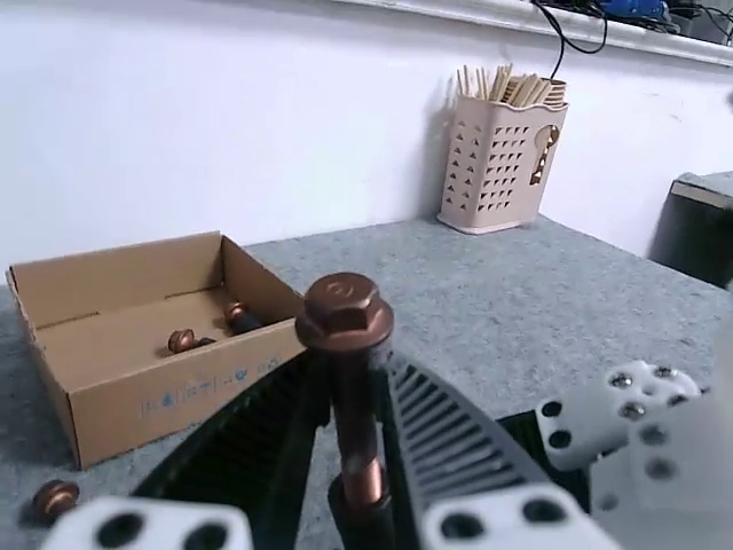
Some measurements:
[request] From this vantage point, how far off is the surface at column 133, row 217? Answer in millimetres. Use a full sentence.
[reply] The surface at column 133, row 217 is at a depth of 484 mm.
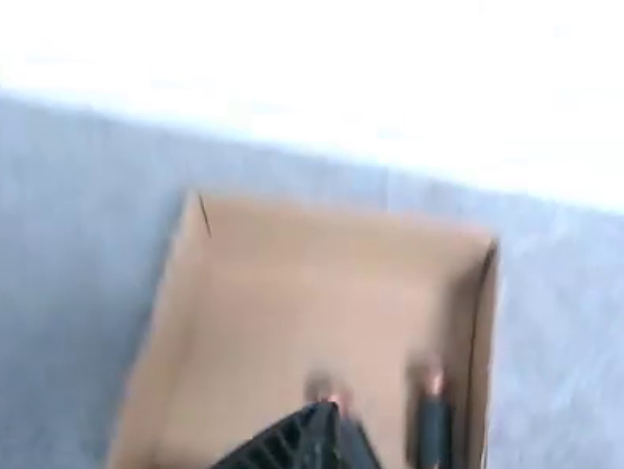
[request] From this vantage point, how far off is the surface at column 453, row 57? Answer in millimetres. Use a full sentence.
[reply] The surface at column 453, row 57 is at a depth of 373 mm.
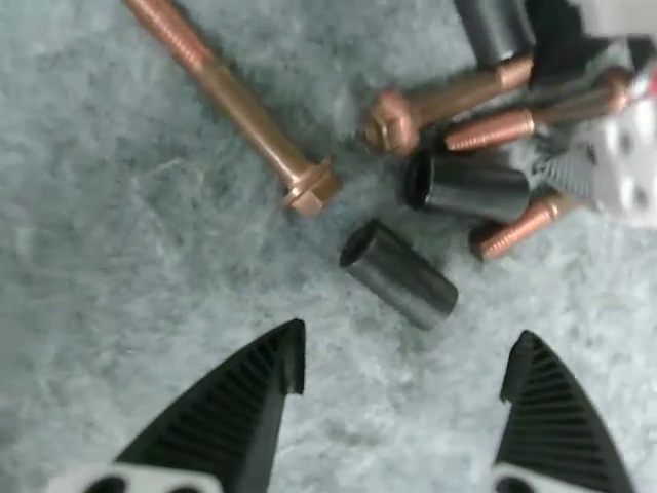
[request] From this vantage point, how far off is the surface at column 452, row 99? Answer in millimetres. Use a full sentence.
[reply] The surface at column 452, row 99 is at a depth of 143 mm.
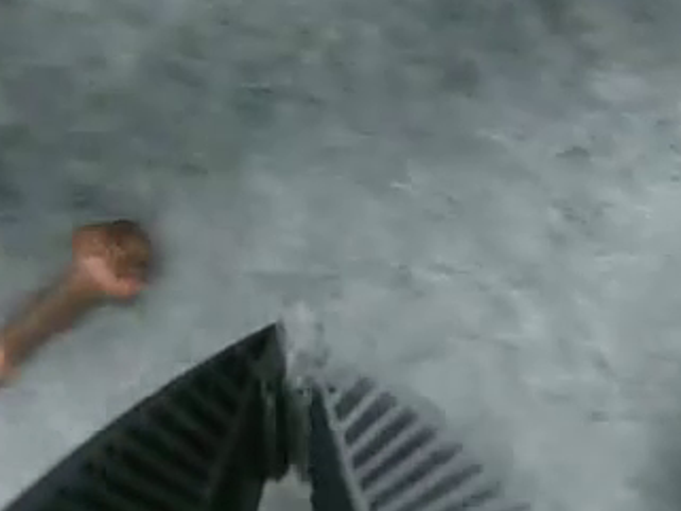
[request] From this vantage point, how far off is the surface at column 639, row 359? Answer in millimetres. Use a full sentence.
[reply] The surface at column 639, row 359 is at a depth of 231 mm.
